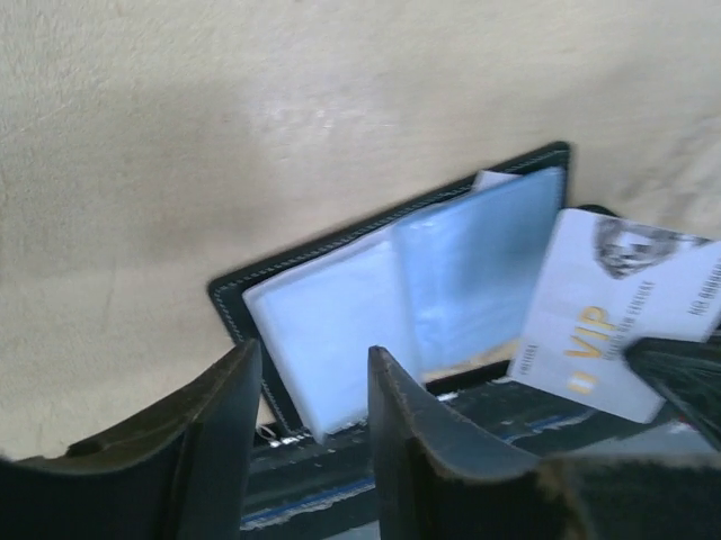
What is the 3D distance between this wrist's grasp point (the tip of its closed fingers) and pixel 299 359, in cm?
6.0

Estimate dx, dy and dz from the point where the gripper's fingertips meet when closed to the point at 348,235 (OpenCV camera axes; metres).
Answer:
(0.010, -0.039, 0.038)

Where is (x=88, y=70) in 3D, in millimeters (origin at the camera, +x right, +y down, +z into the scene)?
(-72, -53, 125)

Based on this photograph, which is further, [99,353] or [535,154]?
[535,154]

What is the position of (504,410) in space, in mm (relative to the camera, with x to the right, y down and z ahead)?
(92, 91, 315)

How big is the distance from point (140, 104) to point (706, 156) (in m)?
0.266

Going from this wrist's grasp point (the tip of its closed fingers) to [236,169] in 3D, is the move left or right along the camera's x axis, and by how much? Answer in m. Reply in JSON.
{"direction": "left", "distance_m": 0.026}

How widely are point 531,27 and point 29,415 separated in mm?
233

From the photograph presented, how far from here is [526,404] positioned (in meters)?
0.322

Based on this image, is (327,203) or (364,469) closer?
(327,203)

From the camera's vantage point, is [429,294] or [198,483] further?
[429,294]

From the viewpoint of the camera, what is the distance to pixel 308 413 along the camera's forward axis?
22.2cm

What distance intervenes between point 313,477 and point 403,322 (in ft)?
0.394

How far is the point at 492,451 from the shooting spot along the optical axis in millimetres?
72

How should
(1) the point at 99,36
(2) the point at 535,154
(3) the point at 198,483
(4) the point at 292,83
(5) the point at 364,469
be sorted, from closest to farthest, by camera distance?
(3) the point at 198,483, (1) the point at 99,36, (4) the point at 292,83, (2) the point at 535,154, (5) the point at 364,469

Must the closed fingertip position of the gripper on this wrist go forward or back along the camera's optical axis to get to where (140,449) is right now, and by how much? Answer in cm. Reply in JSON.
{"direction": "back", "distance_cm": 7.9}

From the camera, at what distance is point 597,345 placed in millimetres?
178

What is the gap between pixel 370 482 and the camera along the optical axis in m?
0.295

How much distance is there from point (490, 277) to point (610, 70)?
0.313ft

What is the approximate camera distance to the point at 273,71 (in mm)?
144

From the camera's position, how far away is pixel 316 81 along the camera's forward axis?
151 millimetres

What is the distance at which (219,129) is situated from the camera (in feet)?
0.483

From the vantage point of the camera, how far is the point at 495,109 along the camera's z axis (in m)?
0.184

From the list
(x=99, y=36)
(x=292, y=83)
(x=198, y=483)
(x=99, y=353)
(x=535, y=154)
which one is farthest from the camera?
(x=535, y=154)

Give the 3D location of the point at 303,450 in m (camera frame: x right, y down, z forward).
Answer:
(-0.031, 0.097, 0.256)

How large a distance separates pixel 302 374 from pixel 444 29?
0.471ft

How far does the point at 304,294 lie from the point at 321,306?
0.010m
